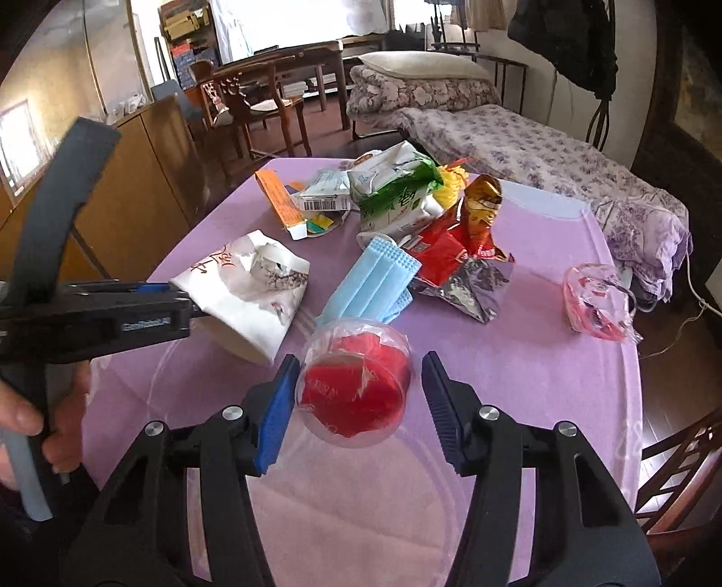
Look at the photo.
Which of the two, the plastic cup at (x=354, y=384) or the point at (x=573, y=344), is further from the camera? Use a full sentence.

Between the point at (x=573, y=344) and the plastic cup at (x=354, y=384), the one that lies farther from the camera is the point at (x=573, y=344).

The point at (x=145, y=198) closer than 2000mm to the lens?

Yes

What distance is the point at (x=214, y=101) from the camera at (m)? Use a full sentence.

The point at (x=214, y=101) sits 1.12m from the camera.

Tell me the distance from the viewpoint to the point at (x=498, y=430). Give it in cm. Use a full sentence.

From where the picture was taken, the point at (x=498, y=430) is about 7cm away.

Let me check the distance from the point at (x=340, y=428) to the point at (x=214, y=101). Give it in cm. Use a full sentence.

The 3D distance between the point at (x=340, y=428) and the point at (x=214, y=101) comes to 170cm.

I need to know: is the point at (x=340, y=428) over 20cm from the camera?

No

